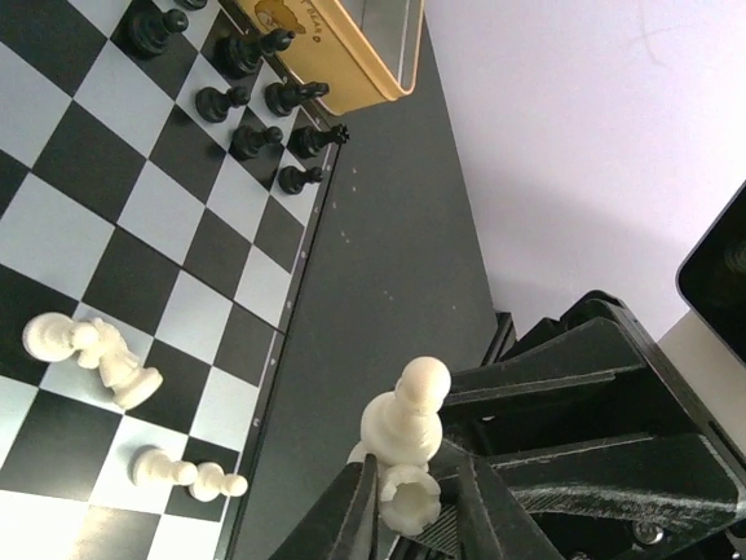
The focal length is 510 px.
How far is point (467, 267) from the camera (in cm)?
56.5
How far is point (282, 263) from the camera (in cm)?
27.1
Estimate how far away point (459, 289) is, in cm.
54.1
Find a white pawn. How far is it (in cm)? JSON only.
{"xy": [53, 336], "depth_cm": 16.0}
